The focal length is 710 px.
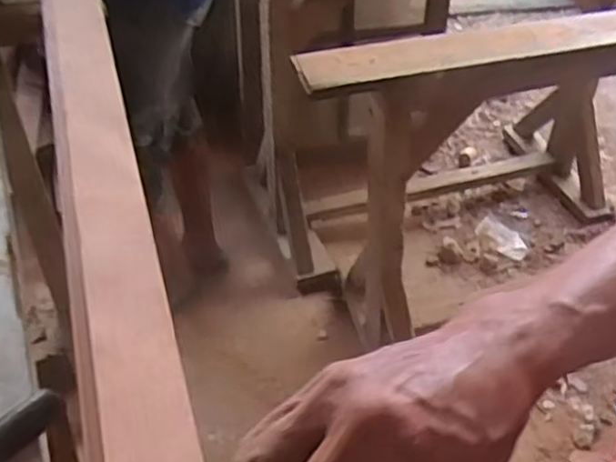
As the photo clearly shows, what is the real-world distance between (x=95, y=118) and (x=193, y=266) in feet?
3.91

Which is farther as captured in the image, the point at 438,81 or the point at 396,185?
the point at 396,185

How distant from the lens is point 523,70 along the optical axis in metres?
1.15

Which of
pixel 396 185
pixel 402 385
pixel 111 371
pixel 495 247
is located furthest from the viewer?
pixel 495 247

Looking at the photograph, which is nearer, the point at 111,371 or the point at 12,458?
the point at 111,371

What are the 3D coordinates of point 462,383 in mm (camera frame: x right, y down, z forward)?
(64, 63, 288)

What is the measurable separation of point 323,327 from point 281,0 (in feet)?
2.43

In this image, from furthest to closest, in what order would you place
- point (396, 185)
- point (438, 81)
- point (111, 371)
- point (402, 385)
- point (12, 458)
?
point (396, 185) → point (438, 81) → point (12, 458) → point (111, 371) → point (402, 385)

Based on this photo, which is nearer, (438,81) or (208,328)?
(438,81)

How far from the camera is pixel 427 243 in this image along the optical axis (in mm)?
1896

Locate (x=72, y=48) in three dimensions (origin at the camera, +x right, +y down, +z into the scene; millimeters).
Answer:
(-199, -156, 634)

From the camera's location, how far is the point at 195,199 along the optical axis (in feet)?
5.64

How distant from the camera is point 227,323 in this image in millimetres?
1702

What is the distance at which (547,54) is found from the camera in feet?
3.74

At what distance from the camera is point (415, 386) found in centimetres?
28.0

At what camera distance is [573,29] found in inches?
45.68

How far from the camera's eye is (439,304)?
1.60 metres

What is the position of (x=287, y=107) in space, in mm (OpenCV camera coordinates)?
(-48, -307, 1780)

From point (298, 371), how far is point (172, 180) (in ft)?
1.68

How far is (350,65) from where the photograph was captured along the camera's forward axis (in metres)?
1.11

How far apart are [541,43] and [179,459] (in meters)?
1.00

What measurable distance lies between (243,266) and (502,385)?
4.976ft

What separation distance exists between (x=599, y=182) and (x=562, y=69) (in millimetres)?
908
